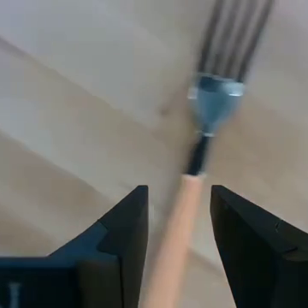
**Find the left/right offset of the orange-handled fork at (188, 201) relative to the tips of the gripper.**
0.6 cm to the right

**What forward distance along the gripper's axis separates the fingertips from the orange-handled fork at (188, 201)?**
4.1 cm

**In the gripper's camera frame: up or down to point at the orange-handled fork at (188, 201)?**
down

